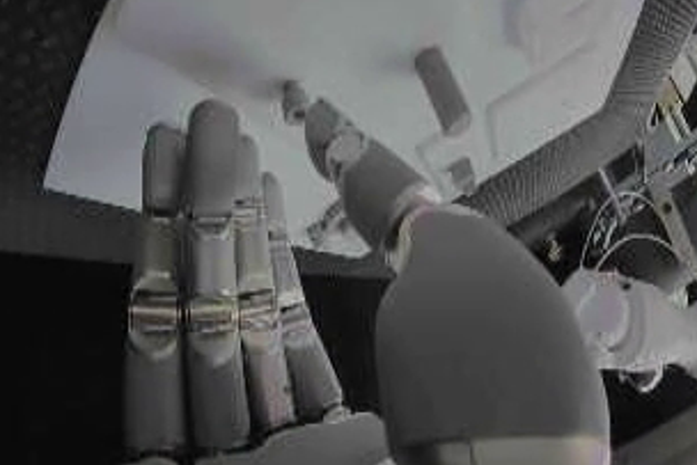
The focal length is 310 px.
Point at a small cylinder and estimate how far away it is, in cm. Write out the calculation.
Position in the image: (434, 69)
Edges: (425, 49), (461, 131)
Apparent span = √((461 − 425)² + (131 − 49)²) = 90 px
Real span ≈ 4.1 cm
Depth = focal length × real span ÷ apparent span = 310 × 4.1 ÷ 90 = 14.1 cm
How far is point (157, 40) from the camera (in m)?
0.096
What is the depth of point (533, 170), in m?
0.455
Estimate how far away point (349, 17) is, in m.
0.124
